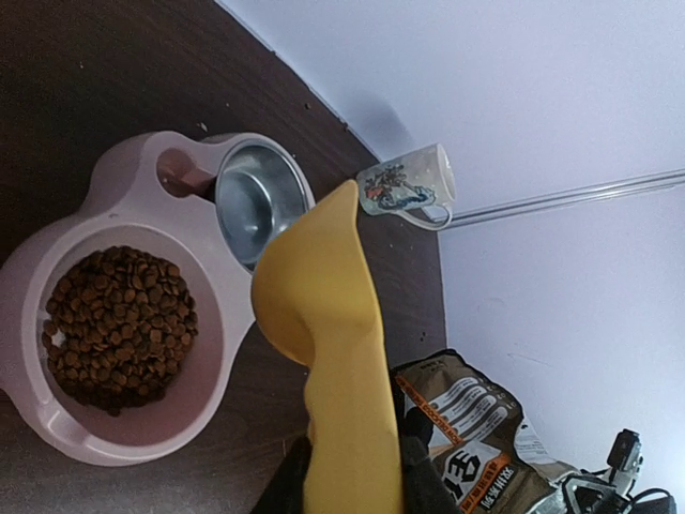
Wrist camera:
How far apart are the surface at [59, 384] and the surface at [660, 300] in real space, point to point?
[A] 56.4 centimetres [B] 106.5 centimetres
B
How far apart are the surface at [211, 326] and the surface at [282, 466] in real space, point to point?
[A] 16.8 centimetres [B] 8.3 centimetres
A
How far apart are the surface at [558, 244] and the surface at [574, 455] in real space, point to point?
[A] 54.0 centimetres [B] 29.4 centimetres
A
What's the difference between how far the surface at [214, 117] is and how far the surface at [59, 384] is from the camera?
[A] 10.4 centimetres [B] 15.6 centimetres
B
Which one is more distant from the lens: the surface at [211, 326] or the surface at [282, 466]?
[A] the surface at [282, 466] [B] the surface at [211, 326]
B
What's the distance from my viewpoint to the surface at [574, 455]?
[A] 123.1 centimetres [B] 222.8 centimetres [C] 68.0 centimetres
C
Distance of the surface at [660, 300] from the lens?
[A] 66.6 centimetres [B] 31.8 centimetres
A
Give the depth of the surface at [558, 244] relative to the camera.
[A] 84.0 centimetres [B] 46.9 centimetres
A
